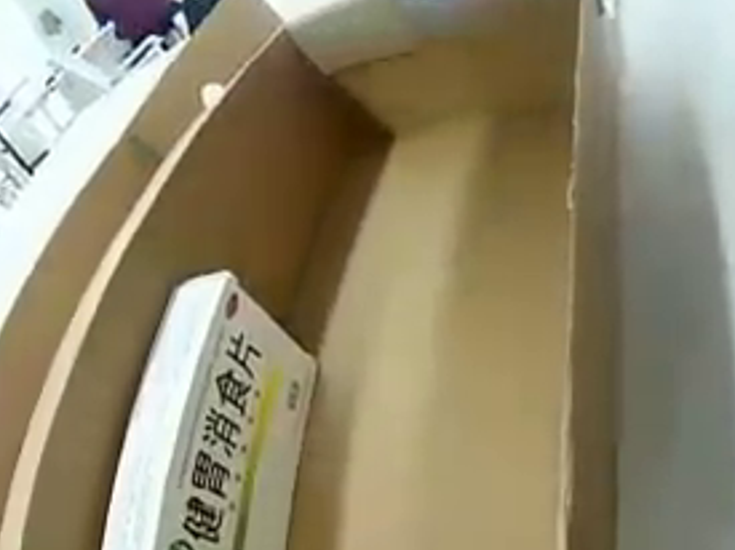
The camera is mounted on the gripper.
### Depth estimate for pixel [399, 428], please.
It's about 19.8 cm away.

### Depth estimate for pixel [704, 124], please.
It's about 22.0 cm away.

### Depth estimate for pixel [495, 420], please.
It's about 18.0 cm away.

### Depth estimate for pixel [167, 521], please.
It's about 14.9 cm away.

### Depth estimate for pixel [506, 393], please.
It's about 18.4 cm away.

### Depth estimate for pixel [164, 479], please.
It's about 15.3 cm away.

